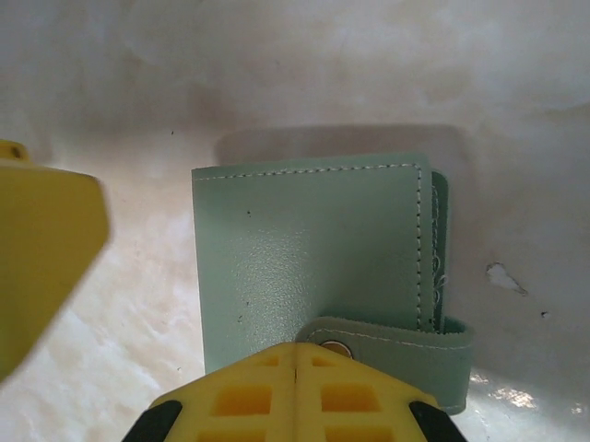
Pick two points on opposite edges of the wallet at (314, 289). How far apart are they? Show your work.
Real size ~ 7.2 cm
Edges: (200, 297), (445, 281)
Size in the image = sqrt((445 - 200)**2 + (297 - 281)**2) = 246 px
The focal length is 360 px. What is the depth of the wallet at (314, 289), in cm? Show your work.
Depth = focal length * real size / size in the image = 360 * 7.2 / 246 = 10.5 cm
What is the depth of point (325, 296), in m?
0.097
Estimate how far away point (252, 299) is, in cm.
10.4
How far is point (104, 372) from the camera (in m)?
0.166
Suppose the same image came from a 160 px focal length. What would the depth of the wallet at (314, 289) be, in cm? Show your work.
Depth = focal length * real size / size in the image = 160 * 7.2 / 246 = 4.7 cm
